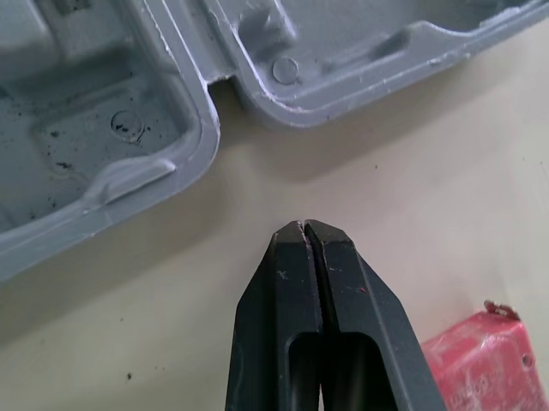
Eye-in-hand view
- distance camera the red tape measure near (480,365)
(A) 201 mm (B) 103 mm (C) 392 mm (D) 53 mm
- (B) 103 mm
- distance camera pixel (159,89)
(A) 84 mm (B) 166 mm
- (A) 84 mm
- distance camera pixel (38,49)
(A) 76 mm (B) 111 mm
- (A) 76 mm
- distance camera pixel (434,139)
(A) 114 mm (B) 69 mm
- (A) 114 mm
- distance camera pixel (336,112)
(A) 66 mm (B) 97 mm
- (B) 97 mm
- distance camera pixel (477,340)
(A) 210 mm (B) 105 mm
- (B) 105 mm
